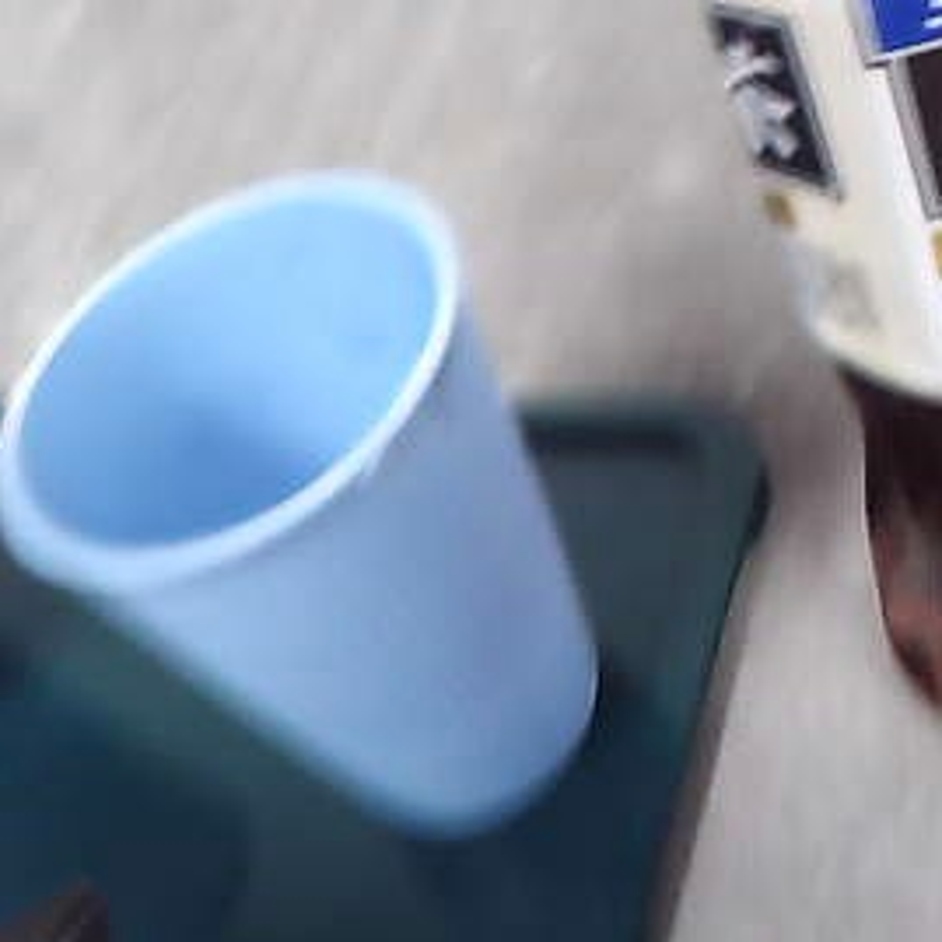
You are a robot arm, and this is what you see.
Measuring x from the photo's centre, increasing to the right, is the dark tray at 295,936's horizontal error positive or negative?
[A] positive [B] negative
Answer: B
Moving the dark tray at 295,936 away from the photo's centre by pulling: which side is the puller on, left or right?
[A] right [B] left
Answer: B
